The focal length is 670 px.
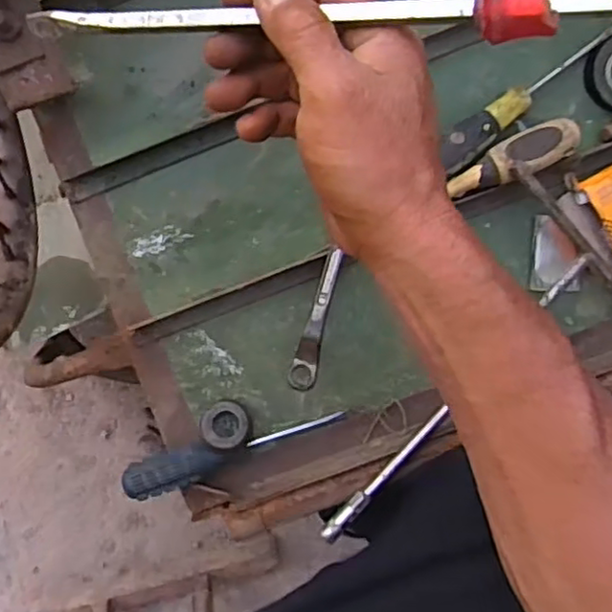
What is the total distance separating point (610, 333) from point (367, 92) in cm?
38.5

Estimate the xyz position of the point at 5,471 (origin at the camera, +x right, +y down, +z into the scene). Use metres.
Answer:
(-0.369, 0.202, 0.818)

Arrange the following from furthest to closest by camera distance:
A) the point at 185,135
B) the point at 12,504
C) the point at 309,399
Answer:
1. the point at 12,504
2. the point at 309,399
3. the point at 185,135

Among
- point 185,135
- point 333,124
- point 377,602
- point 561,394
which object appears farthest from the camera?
point 185,135

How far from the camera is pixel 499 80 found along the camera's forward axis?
50.8 centimetres

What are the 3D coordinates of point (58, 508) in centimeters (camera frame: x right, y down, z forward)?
(-30.2, 24.5, 82.2)

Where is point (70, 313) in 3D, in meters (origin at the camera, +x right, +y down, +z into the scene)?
(-0.228, 0.007, 0.634)

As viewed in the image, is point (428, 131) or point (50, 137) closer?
point (428, 131)

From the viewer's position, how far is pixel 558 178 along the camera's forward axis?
51.7 cm

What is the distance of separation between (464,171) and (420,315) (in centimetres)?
24.1

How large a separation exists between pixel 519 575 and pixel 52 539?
2.162 ft

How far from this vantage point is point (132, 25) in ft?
0.979

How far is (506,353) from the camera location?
0.926 feet

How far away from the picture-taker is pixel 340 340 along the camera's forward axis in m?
0.543

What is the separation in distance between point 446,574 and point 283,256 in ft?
0.809

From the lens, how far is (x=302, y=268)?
514 mm

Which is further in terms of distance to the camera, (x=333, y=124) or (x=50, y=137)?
(x=50, y=137)

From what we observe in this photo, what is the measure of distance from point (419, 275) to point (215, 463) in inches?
11.98

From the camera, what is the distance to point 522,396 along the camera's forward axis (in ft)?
0.938

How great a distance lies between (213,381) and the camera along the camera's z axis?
20.92 inches

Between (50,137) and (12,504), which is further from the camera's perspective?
(12,504)

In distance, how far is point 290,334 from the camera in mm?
536

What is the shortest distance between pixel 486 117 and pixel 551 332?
0.887ft
